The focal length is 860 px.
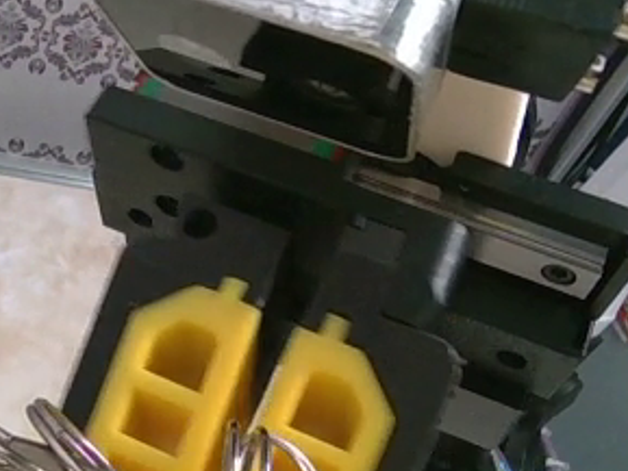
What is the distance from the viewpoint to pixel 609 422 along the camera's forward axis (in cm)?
71.2

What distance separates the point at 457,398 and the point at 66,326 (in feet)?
1.32

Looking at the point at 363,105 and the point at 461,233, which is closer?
the point at 363,105

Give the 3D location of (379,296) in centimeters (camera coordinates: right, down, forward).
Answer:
(1.0, 1.0, 14.0)

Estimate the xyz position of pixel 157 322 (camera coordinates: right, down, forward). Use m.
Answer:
(-0.026, 0.014, 0.139)

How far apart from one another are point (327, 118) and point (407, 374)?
42 mm

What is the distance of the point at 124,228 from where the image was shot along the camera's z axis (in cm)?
17.4

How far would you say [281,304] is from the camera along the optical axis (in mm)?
153

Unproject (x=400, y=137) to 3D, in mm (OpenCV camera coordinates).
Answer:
(13, -15, 132)

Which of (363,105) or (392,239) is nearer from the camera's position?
(363,105)

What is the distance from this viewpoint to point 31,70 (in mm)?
673

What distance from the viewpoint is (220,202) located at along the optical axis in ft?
0.50

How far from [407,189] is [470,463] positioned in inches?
17.81

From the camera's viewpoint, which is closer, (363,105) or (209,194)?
(363,105)

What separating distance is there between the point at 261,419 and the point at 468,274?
5.7cm

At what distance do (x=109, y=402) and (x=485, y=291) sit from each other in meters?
0.08

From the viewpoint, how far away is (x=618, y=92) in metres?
0.81

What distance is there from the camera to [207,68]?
128 millimetres

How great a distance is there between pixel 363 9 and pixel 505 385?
0.10 metres

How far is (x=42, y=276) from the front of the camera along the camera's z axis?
1.841 feet

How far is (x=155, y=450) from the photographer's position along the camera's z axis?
0.437ft
